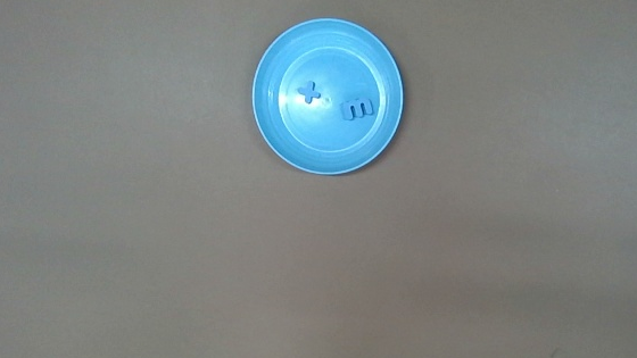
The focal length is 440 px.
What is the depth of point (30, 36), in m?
0.598
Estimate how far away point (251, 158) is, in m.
0.621
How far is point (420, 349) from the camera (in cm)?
66.8
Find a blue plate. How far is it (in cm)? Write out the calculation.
Location: (328, 84)
Endpoints: (327, 19), (327, 174)
Size in the image = 174 - 19 = 155 px
Real size ≈ 19.8 cm
Depth = focal length · real size / size in the image = 440 · 19.8 / 155 = 56.2 cm
